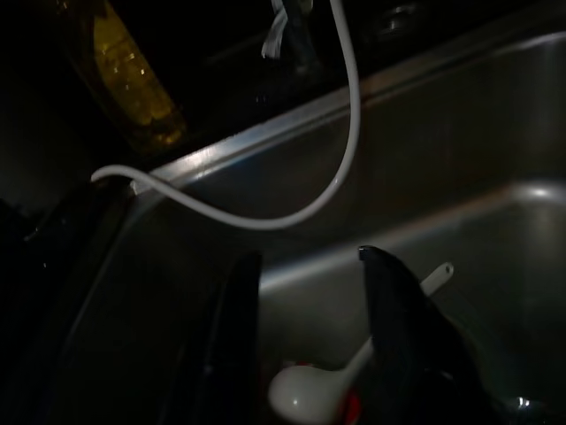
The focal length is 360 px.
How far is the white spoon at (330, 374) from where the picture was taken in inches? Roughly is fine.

13

